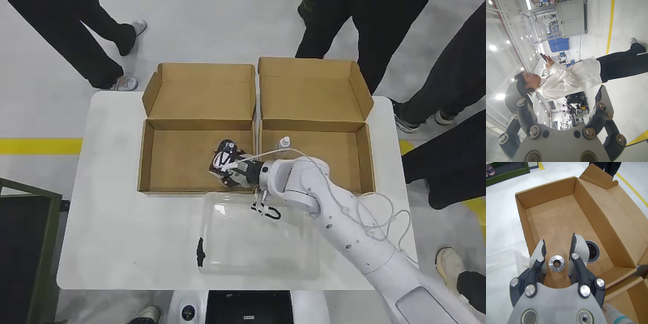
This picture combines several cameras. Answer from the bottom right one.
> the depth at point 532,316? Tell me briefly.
The depth at point 532,316 is 4.4 centimetres.
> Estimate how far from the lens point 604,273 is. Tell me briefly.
The distance between the lens and point 604,273 is 21.1 centimetres.
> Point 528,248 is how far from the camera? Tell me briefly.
By my estimate, point 528,248 is 15.9 centimetres from the camera.
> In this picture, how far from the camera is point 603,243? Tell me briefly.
The range from the camera to point 603,243 is 23.7 centimetres.
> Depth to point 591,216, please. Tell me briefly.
Point 591,216 lies at roughly 23.9 centimetres from the camera.
